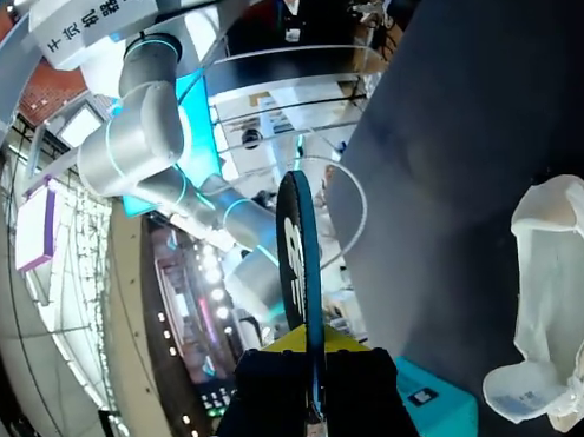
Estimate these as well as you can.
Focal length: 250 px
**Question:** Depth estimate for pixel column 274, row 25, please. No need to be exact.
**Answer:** 155 centimeters

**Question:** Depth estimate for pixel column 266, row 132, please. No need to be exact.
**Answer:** 259 centimeters

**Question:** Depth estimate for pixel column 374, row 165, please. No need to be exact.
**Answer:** 54 centimeters

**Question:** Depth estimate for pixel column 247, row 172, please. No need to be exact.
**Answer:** 454 centimeters

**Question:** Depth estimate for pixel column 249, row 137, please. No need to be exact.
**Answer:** 371 centimeters

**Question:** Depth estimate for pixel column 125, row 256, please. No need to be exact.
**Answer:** 520 centimeters

